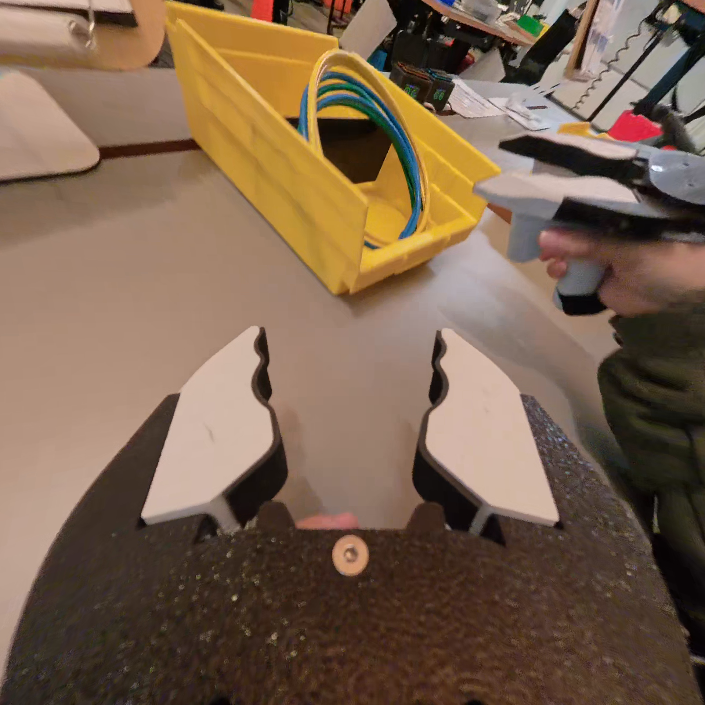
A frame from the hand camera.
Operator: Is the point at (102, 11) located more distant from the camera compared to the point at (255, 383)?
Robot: Yes
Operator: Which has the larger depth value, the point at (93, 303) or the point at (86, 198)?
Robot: The point at (86, 198)
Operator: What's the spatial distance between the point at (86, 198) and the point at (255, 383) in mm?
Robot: About 286 millimeters
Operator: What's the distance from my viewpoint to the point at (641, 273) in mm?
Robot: About 200 millimeters
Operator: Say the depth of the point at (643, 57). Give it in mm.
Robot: About 2530 millimeters
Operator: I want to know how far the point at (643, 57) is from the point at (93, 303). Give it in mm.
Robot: About 4328 millimeters
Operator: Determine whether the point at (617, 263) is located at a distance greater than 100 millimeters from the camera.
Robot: Yes
